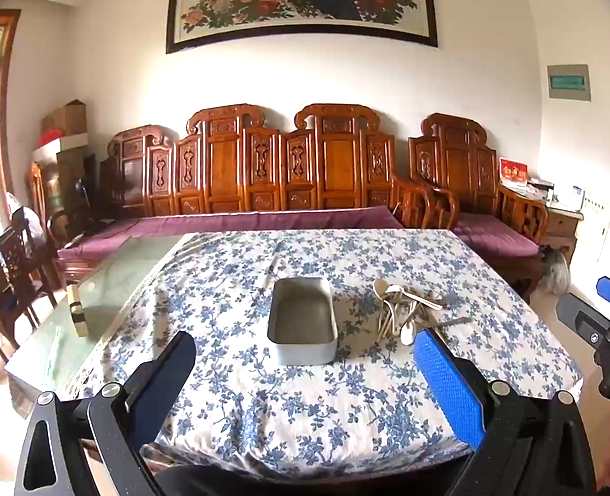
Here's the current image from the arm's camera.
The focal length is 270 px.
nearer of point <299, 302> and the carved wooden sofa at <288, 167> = point <299, 302>
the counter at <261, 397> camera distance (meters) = 0.383
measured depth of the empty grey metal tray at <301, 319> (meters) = 0.558
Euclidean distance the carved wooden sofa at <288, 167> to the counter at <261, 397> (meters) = 1.403
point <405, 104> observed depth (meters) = 1.483
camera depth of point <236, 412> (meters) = 0.353
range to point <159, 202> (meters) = 1.633
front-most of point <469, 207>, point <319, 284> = point <319, 284>
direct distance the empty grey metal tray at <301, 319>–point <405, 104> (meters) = 1.569
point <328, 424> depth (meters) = 0.336
